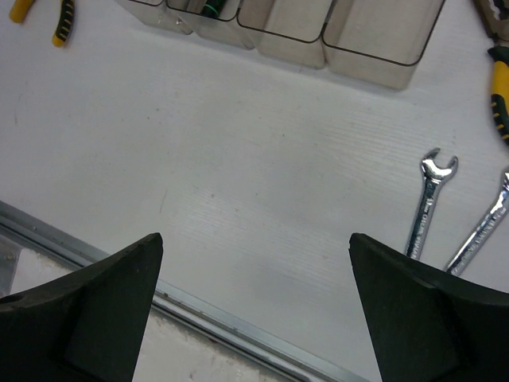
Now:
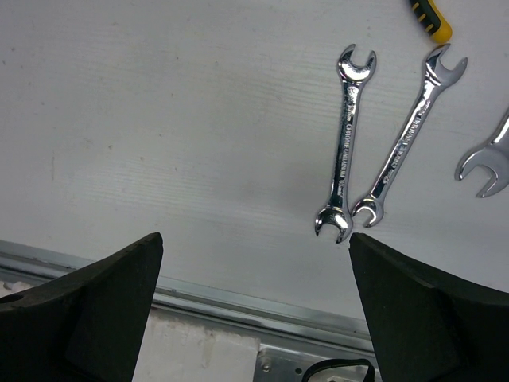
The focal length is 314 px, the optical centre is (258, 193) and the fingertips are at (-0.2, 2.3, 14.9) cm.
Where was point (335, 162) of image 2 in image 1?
[408, 245]
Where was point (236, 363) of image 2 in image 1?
out of view
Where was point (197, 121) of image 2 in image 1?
[290, 188]
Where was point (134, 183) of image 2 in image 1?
[226, 229]
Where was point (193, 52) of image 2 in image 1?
[297, 132]
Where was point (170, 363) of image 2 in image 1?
out of view
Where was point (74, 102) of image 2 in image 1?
[192, 155]
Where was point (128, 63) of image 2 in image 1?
[243, 133]
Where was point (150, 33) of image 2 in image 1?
[265, 113]
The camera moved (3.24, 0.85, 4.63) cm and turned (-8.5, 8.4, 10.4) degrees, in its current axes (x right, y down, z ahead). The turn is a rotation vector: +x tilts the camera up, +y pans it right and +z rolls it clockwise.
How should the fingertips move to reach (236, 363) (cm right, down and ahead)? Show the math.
In image 1: out of view, so can't triangulate
Depth by eye ≈ 29.3 cm
Right of the camera = (x - centre x) · depth / focal length = (236 - 258) · 29.3 / 314 = -2.1 cm
Down from the camera = (y - centre y) · depth / focal length = (363 - 193) · 29.3 / 314 = 15.9 cm
From the fingertips = (right, down, depth) - fingertips = (-2.1, 15.9, 29.3) - (-0.2, 2.3, 14.9) = (-1.9, 13.6, 14.4) cm
Between the fingers? no
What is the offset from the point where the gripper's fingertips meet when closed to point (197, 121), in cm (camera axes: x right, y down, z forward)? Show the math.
In image 1: (290, 188)
Lens distortion: small
Without the rotation = (290, 188) rotated by (8.5, -8.4, -10.4) degrees = (238, 140)
Parallax in x = 238 - 197 = 41 px
Pixels from centre = 238 - 258 = -20 px
Depth = (focal length · move right - pixels from centre · move ahead) / parallax = (314 · 3.24 - (-20) · 4.63) / 41 = (1017.36 - (-92.6)) / 41 = 1109.96 / 41 = 27.1 cm
Right of the camera = (x - centre x) · depth / focal length = (197 - 258) · 27.1 / 314 = -5.3 cm
Down from the camera = (y - centre y) · depth / focal length = (121 - 193) · 27.1 / 314 = -6.2 cm
From the fingertips = (right, down, depth) - fingertips = (-5.3, -6.2, 27.1) - (-0.2, 2.3, 14.9) = (-5.1, -8.5, 12.2) cm
Between the fingers? no
